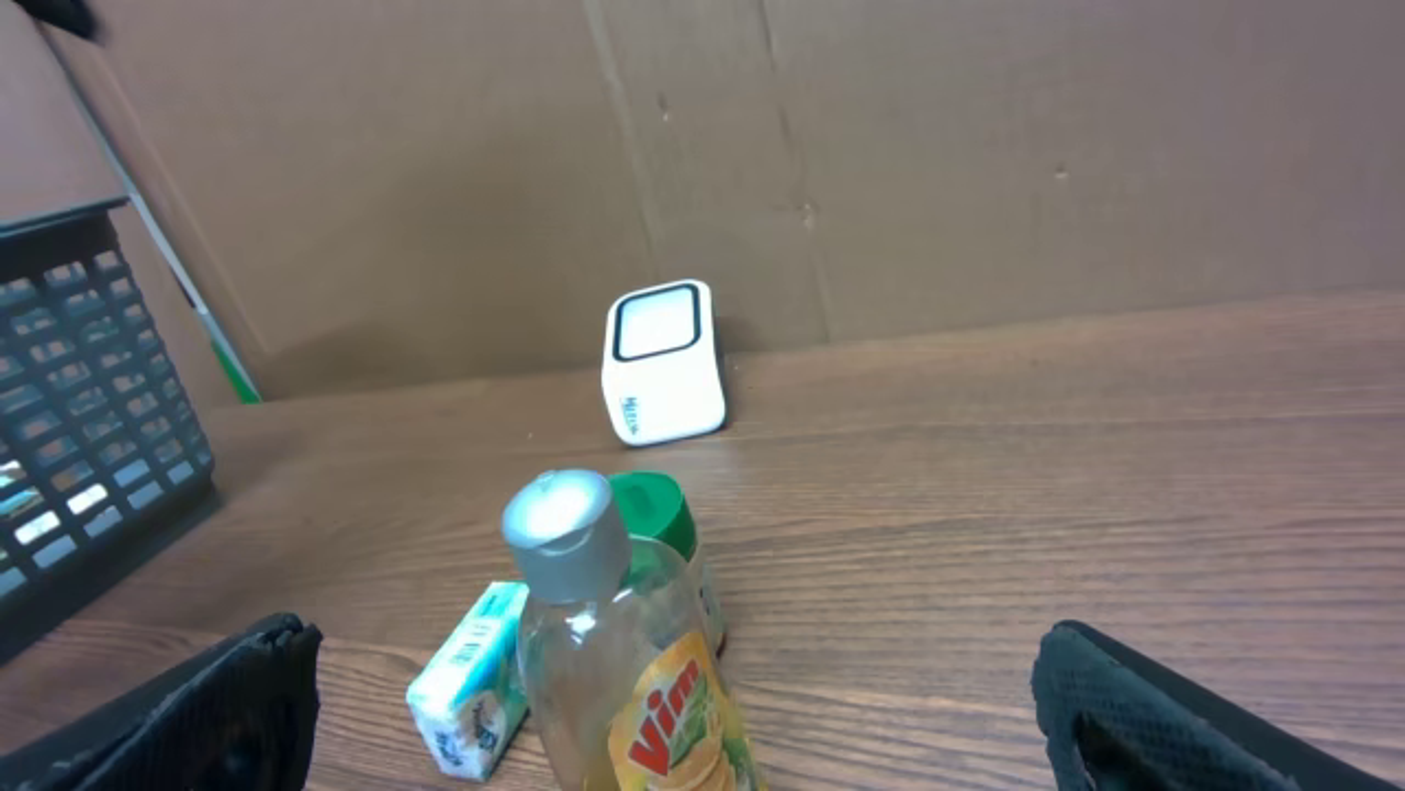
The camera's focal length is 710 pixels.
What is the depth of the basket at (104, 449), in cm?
58.5
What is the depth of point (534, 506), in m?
0.186
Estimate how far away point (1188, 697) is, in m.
0.071
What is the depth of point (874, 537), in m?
0.391
